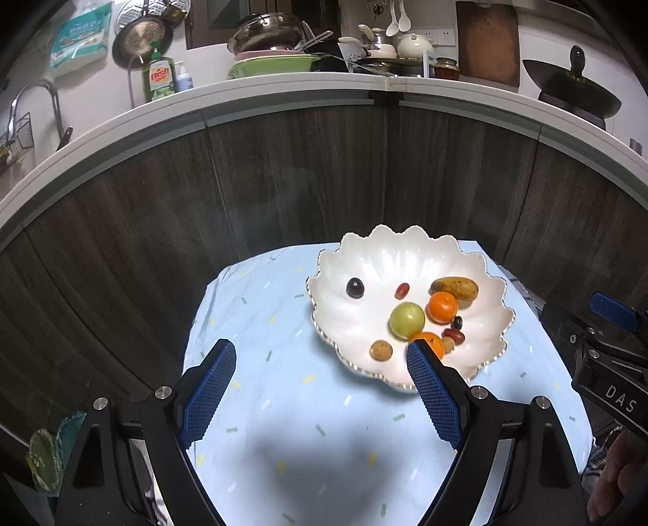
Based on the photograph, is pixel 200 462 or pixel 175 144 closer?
pixel 200 462

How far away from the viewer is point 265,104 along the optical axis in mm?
373

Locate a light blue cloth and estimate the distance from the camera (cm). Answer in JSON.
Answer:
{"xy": [284, 324], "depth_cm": 35.5}

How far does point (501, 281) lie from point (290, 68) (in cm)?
80.2

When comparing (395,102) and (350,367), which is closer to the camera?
(350,367)

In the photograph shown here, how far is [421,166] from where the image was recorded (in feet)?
1.775

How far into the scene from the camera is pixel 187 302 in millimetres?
494

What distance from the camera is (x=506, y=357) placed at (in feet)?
0.892

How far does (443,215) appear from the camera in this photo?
555 mm

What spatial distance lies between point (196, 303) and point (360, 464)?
466 millimetres

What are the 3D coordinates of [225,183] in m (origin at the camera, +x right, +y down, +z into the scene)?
(-0.178, -0.170, 0.418)

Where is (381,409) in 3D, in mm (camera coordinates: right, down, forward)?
(70, 158, 254)

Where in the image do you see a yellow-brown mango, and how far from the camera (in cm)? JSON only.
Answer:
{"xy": [454, 287], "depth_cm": 32.5}

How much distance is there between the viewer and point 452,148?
44.3cm

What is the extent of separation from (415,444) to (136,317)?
555 mm

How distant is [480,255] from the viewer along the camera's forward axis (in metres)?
0.339

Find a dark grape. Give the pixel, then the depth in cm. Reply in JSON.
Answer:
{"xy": [354, 287], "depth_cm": 36.8}

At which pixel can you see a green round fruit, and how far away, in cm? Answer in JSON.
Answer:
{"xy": [406, 320], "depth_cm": 29.6}

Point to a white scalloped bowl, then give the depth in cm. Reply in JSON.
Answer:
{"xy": [482, 279], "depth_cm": 32.9}

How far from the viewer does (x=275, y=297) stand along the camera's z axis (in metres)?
0.398

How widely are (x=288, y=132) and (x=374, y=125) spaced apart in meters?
0.248

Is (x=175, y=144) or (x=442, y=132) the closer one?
(x=175, y=144)
